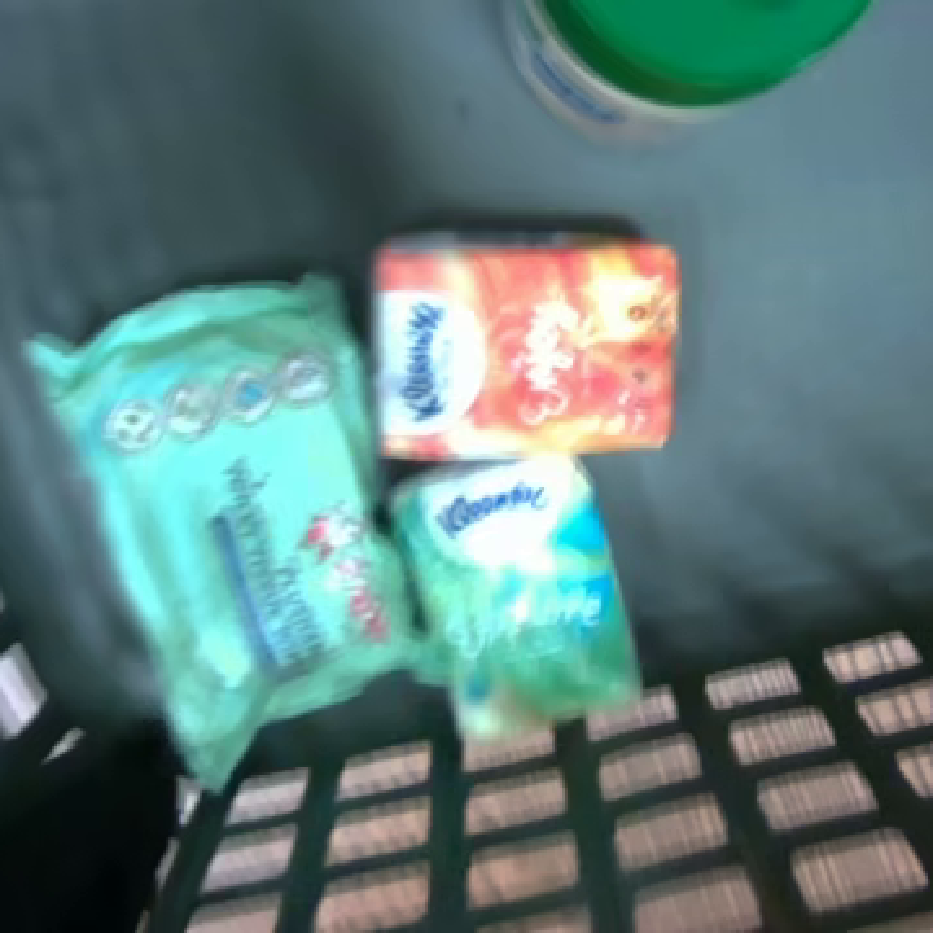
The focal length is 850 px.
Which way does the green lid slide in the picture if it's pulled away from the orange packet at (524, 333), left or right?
right

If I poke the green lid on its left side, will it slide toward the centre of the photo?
no

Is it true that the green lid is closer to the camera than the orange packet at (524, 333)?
yes

